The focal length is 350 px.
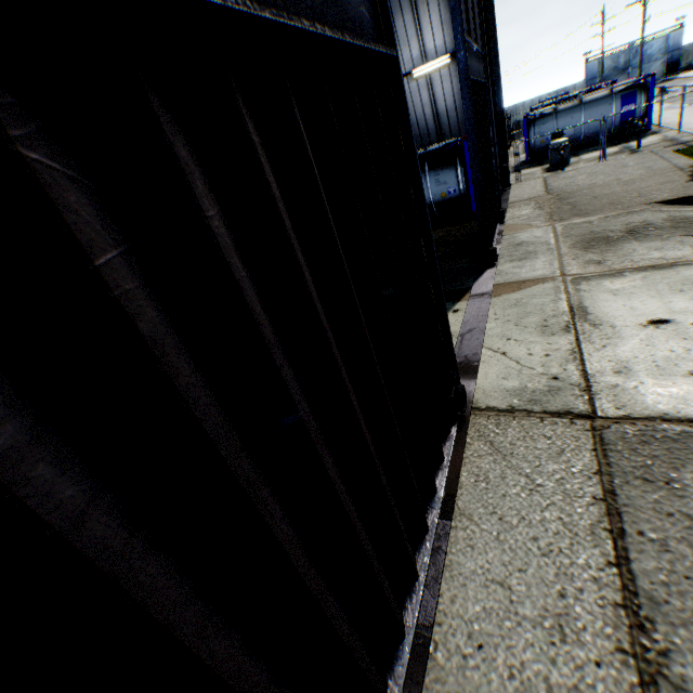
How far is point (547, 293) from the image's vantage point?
7.36 meters

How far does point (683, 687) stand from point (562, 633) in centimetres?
70

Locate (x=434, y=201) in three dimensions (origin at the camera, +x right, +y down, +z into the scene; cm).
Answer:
(395, -647, 1552)

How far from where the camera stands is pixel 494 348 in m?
6.28

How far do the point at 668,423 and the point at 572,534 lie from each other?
1917mm

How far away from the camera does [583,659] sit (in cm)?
259

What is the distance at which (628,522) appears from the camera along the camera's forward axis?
129 inches

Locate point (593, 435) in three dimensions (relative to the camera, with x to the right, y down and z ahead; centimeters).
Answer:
(297, 107, 416)

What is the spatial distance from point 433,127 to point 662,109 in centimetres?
2438

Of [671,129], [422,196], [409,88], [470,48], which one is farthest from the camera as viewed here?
[671,129]

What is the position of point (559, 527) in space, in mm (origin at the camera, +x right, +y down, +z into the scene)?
(2098, 1788, 3416)

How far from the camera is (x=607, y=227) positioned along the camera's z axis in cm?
937

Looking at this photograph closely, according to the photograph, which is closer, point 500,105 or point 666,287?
point 666,287

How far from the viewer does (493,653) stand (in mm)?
2777

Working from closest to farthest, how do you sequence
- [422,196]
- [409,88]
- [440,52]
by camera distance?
[422,196]
[440,52]
[409,88]

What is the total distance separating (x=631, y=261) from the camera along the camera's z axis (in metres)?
7.44

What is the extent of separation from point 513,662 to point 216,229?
12.1 feet

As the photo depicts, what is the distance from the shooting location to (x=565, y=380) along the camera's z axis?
5.07 m

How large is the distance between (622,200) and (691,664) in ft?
40.9

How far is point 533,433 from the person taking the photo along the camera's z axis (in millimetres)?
4449

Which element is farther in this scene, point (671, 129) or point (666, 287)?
point (671, 129)

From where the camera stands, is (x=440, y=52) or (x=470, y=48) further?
(x=440, y=52)

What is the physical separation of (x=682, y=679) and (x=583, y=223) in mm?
10858
